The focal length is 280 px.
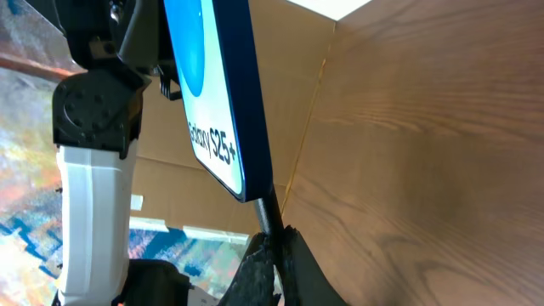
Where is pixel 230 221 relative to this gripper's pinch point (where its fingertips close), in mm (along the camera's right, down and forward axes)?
(-138, 214, 888)

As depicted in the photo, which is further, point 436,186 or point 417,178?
point 417,178

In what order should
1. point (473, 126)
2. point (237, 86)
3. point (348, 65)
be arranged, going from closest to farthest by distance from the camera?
point (237, 86) < point (473, 126) < point (348, 65)

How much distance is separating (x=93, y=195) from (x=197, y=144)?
20.5cm

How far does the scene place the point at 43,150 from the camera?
33.16 inches

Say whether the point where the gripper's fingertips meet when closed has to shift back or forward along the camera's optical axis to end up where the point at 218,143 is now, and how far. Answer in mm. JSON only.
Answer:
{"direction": "back", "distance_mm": 17}

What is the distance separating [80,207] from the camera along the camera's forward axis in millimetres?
257

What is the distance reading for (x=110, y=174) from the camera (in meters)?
0.261

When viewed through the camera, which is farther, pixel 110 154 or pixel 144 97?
pixel 144 97

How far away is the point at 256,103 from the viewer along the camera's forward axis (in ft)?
0.206

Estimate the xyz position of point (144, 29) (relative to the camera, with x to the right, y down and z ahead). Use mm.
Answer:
(-62, -60, 135)

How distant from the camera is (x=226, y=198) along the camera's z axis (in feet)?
3.176

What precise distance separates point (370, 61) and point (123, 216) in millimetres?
640

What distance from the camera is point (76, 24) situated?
159 mm

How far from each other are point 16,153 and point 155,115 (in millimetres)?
423

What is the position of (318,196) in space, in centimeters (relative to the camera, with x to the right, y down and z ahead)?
(13.8, 12.8, 78.5)

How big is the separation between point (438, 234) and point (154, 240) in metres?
0.869

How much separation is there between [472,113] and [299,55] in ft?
2.056

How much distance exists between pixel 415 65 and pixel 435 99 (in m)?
0.104

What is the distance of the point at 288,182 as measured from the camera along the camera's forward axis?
1013 millimetres

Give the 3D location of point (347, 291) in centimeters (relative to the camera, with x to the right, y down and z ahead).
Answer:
(16.3, 29.3, 57.6)

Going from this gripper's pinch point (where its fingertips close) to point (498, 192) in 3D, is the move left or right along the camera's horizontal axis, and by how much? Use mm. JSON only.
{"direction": "right", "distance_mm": 290}

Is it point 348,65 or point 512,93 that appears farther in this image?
point 348,65

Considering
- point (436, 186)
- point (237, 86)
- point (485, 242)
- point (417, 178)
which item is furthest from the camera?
point (417, 178)

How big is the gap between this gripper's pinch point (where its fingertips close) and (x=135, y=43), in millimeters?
119

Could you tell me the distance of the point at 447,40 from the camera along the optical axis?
1.552ft

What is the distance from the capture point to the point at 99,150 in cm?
24.7
